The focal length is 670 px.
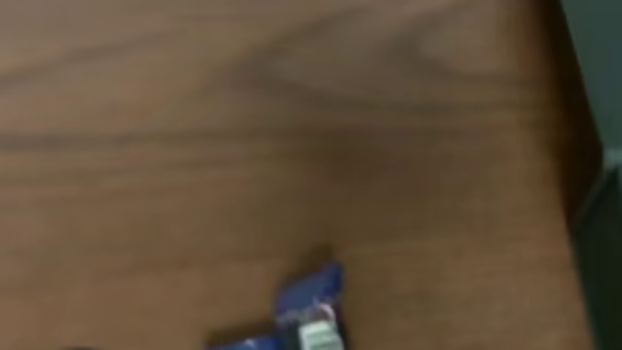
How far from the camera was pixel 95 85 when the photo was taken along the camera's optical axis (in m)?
0.397

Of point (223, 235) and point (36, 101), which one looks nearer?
point (223, 235)

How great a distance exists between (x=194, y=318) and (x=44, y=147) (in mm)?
134

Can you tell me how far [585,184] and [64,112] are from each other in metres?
0.287

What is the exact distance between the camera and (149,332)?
1.099 ft

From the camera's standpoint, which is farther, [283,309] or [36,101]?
[36,101]

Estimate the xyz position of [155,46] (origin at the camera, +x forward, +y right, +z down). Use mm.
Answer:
(402, -89, -76)

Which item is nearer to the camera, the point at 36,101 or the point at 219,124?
the point at 219,124

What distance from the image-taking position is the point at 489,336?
307 mm

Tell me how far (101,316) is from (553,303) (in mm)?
218

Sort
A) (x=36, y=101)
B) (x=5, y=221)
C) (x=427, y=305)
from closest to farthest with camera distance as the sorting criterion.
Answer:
(x=427, y=305) → (x=5, y=221) → (x=36, y=101)

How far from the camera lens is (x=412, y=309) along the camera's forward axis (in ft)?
1.044

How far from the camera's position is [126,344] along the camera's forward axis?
1.096 ft

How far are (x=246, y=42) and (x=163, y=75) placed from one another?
50 mm

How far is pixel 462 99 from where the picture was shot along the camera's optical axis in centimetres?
35.8

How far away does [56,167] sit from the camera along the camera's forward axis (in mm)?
379

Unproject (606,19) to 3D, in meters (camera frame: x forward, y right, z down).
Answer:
(0.273, 0.127, -0.067)

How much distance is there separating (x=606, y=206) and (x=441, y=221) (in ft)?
0.292

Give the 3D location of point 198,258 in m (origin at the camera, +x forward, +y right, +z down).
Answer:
(0.346, -0.055, 0.041)

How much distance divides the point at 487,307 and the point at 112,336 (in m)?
0.180

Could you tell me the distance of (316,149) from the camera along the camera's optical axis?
36.0 cm

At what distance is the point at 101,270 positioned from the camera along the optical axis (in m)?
0.352

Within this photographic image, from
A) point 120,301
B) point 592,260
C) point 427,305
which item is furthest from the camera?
point 120,301
